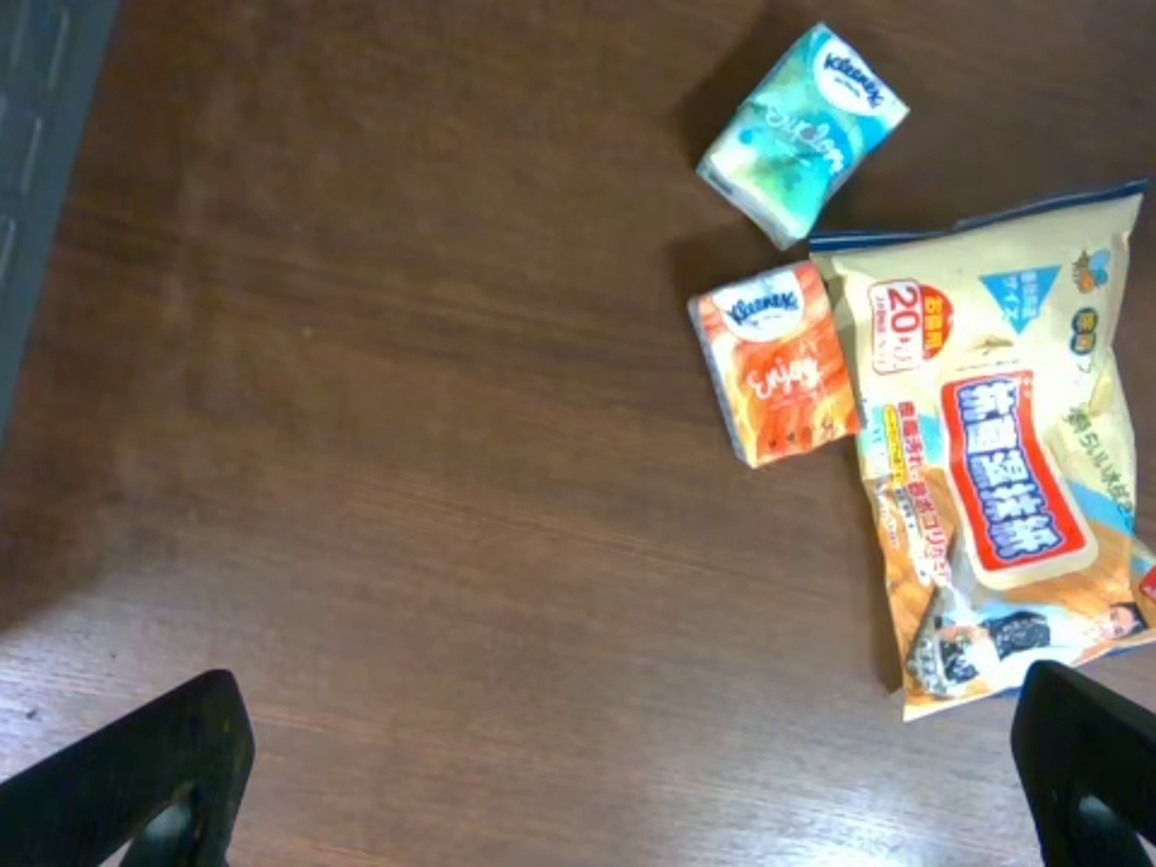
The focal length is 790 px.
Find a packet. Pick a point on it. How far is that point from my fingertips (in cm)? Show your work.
Where the fingertips would meet: pixel (630, 712), depth ~ 9.5 cm
Packet: pixel (820, 111), depth ~ 31.5 cm
Forward = object depth - fingertip depth = 31.5 - 9.5 = 22.0 cm
Right of the fingertips ~ 7.4 cm
Down from the fingertips ~ -16.5 cm
Distance = sqrt(forward**2 + right**2 + down**2) = sqrt(22.0**2 + 7.4**2 + (-16.5)**2) = 28.5 cm
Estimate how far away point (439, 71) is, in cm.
32.5
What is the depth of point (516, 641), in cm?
34.6
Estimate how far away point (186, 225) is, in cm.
31.8
